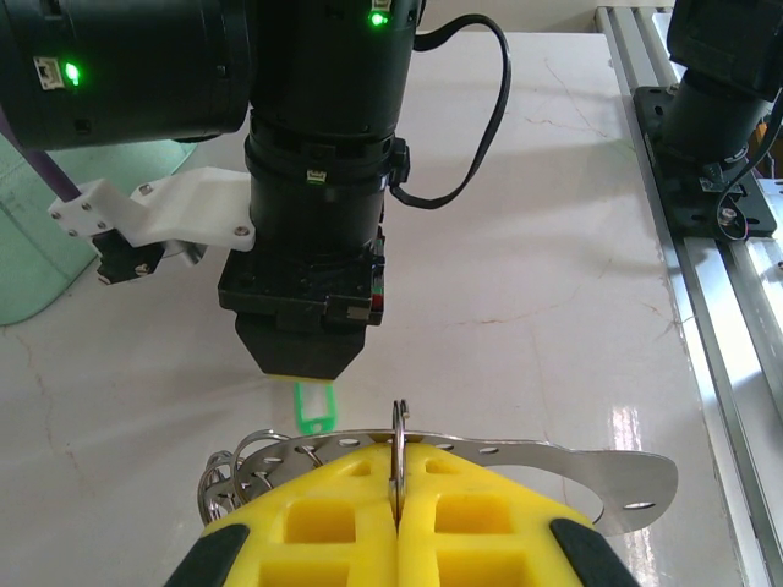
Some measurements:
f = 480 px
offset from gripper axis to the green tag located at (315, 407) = Left 1.9 in / down 4.3 in.
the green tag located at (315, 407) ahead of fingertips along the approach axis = 6.0 in.
